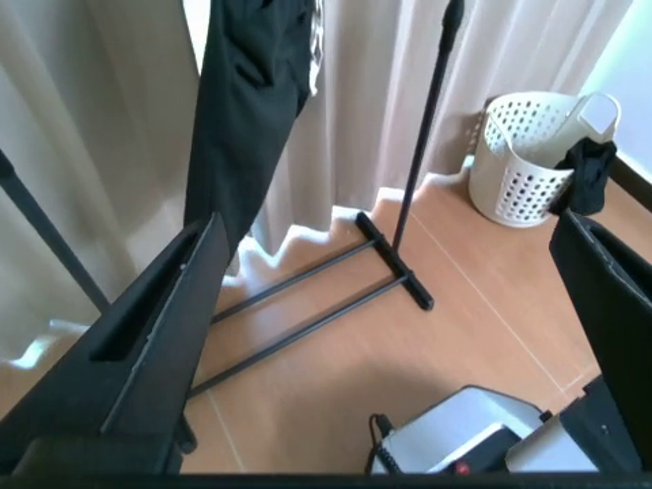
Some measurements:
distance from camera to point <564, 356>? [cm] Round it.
126 cm
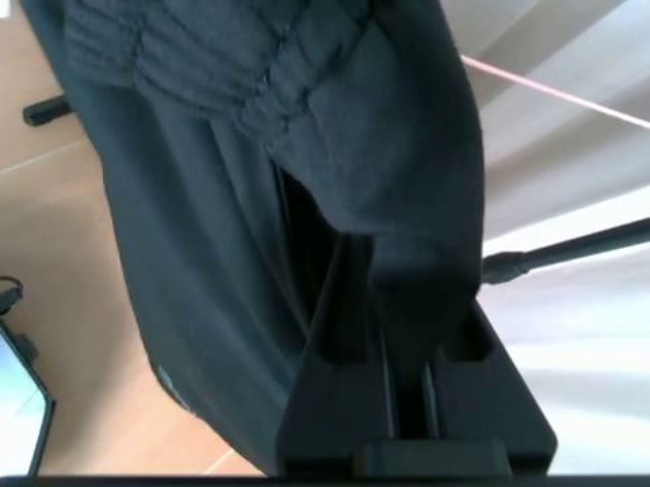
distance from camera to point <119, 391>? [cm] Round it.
102 cm
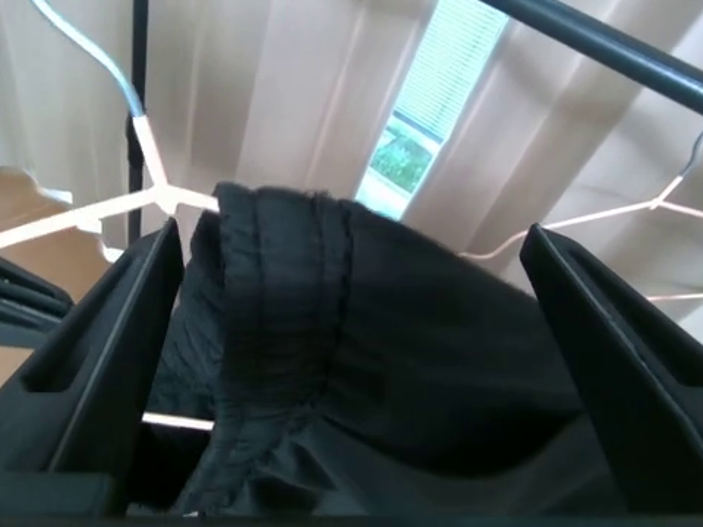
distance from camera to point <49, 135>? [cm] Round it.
141 cm
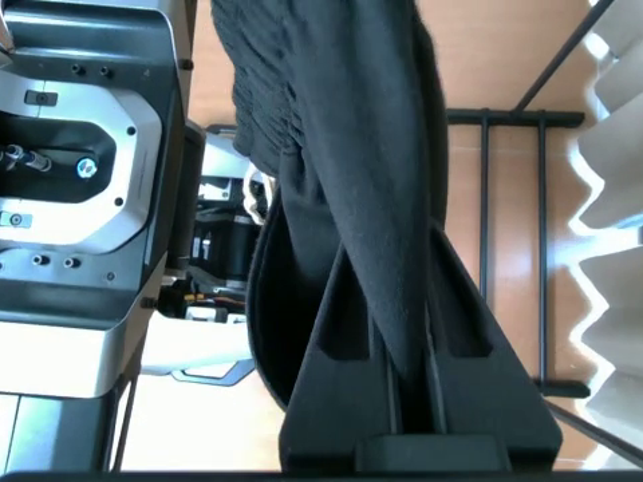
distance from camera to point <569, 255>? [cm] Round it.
116 cm
